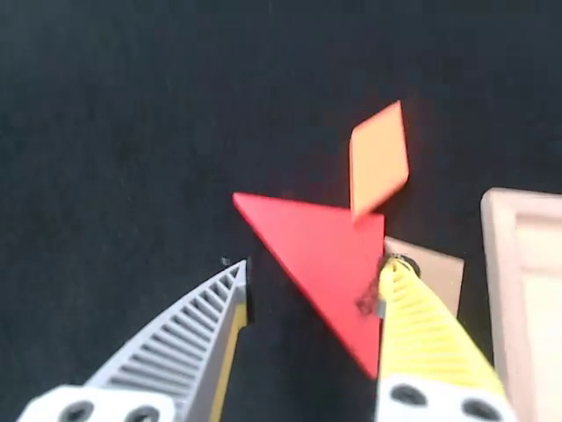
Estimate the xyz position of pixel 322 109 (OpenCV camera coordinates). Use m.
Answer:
(0.027, -0.051, 0.211)

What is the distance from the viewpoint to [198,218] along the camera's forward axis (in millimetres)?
184

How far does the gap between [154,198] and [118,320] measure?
5.6 cm

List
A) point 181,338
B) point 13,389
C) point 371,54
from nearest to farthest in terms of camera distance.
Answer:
1. point 181,338
2. point 13,389
3. point 371,54

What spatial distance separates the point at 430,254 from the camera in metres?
0.177

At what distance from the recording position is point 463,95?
0.706ft

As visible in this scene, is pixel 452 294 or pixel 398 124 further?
pixel 398 124

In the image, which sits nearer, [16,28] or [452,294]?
[452,294]

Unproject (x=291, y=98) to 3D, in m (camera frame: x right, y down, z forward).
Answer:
(0.010, -0.057, 0.214)

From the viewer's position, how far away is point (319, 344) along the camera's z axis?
6.41 inches

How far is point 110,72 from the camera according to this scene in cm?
21.9

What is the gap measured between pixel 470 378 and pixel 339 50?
7.56 inches

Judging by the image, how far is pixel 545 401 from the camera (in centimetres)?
15.5

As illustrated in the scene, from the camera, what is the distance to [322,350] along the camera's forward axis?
0.162 metres

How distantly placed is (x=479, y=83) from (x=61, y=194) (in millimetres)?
223

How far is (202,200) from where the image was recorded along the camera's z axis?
0.188 metres

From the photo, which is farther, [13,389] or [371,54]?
[371,54]

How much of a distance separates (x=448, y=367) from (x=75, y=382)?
0.139 meters

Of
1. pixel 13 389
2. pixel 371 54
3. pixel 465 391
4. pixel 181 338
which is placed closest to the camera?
pixel 465 391

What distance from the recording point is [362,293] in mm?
170

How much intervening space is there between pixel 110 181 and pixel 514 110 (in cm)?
21.0

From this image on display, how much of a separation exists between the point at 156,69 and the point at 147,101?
0.073 feet

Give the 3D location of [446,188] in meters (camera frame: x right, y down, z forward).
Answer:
(0.084, -0.008, 0.193)
